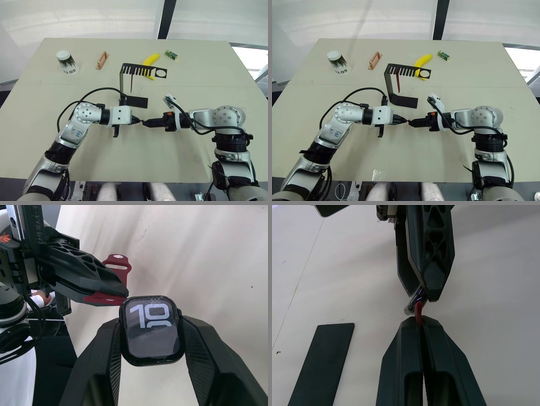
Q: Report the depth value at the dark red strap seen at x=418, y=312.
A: It's 3.5 inches away.
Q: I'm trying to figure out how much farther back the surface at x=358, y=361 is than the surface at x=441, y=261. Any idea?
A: About 3.9 inches further away.
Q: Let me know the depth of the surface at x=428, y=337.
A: Approximately 2.8 inches.
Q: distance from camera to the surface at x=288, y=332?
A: Its depth is about 10.2 inches.
